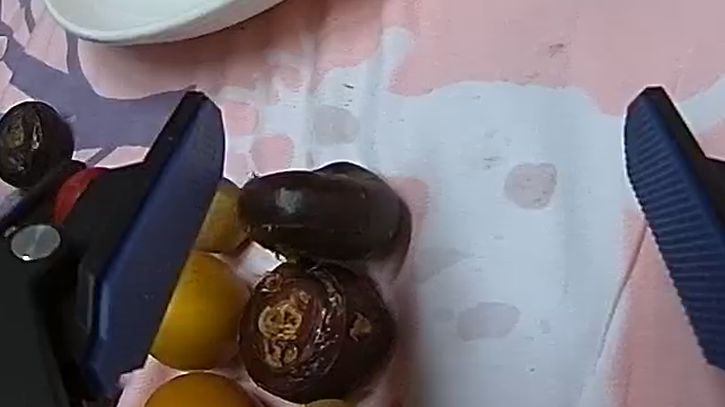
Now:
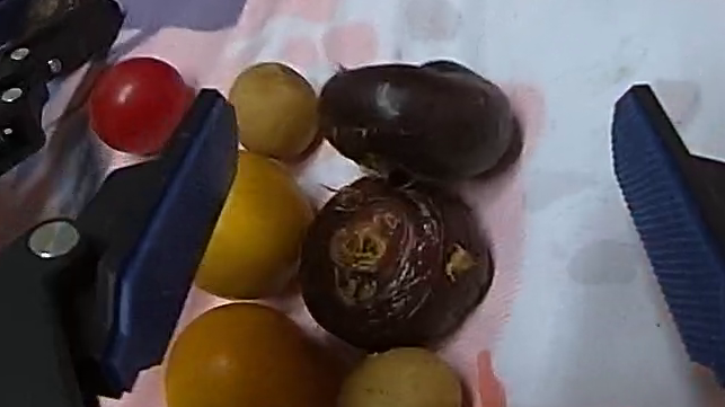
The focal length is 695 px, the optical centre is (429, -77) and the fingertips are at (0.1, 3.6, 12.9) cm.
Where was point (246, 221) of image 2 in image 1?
[192, 307]
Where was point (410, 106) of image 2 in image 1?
[303, 205]
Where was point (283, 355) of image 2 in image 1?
out of view
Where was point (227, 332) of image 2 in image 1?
[186, 395]
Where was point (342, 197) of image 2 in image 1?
[266, 282]
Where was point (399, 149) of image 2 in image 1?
[301, 239]
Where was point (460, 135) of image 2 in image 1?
[354, 224]
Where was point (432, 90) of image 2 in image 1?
[322, 190]
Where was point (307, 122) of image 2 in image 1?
[236, 222]
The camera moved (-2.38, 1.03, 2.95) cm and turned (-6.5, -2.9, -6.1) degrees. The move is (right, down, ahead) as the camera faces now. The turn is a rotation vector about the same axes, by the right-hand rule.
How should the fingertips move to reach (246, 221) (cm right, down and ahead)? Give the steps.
Match in image 1: (192, 307)
Lens distortion: too large to triangulate
Depth ≈ 13.6 cm
Right of the camera ≈ -3.9 cm
Down from the camera ≈ 6.4 cm
Offset = (right, down, depth) - fingertips = (-3.9, 6.4, 13.6) - (0.1, 3.6, 12.9) = (-4.0, 2.8, 0.7) cm
Between the fingers? no
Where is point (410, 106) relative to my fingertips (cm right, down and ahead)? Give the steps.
Match in image 1: (303, 205)
Lens distortion: too large to triangulate
Depth ≈ 13.3 cm
Right of the camera = (x - centre x) × depth / focal length = (410 - 429) × 13.3 / 695 = -0.4 cm
Down from the camera = (y - centre y) × depth / focal length = (106 - (-77)) × 13.3 / 695 = 3.5 cm
Offset = (right, down, depth) - fingertips = (-0.4, 3.5, 13.3) - (0.1, 3.6, 12.9) = (-0.5, -0.1, 0.4) cm
Between the fingers? yes
